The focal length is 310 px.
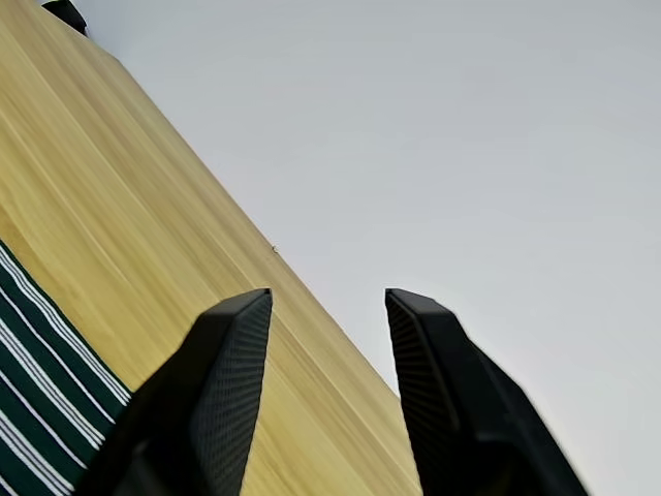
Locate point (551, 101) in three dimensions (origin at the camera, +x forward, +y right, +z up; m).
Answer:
(0.575, 0.405, 0.305)

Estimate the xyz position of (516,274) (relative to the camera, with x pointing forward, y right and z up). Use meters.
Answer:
(0.616, 0.366, -0.013)

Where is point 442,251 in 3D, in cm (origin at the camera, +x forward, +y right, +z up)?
(64.7, 23.1, 3.3)

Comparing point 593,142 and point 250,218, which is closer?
point 593,142

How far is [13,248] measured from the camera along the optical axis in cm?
25.9

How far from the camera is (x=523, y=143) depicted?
59.1 centimetres

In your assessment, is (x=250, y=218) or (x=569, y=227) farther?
(x=250, y=218)

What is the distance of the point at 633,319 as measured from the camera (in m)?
0.572

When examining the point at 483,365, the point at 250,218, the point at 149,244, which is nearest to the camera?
the point at 483,365

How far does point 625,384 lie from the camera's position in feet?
1.918

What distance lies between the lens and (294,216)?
726mm

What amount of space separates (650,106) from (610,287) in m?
0.326

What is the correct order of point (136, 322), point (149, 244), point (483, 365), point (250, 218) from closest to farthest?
point (483, 365) → point (136, 322) → point (149, 244) → point (250, 218)

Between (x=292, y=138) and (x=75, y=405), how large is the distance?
2.066ft

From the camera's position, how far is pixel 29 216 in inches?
11.51

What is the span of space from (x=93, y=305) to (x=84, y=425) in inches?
4.33

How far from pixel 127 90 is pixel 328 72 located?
459mm

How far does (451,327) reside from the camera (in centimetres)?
7.0

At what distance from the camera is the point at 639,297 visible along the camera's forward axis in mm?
565

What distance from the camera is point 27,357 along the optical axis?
21.2 centimetres

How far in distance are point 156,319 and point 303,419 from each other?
0.218 meters

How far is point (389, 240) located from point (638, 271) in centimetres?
45.0

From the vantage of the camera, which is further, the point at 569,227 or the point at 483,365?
the point at 569,227
